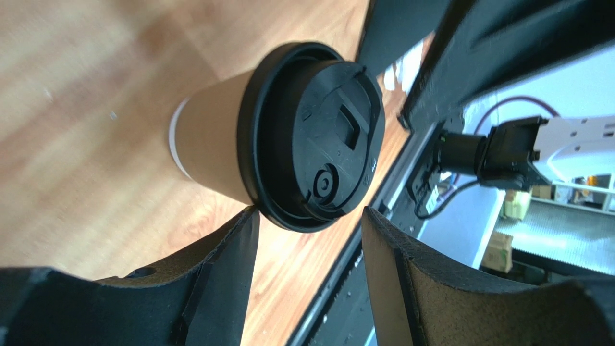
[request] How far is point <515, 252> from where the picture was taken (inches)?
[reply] 155.5 inches
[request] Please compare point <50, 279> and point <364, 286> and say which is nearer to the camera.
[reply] point <50, 279>
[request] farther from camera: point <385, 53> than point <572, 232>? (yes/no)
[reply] no
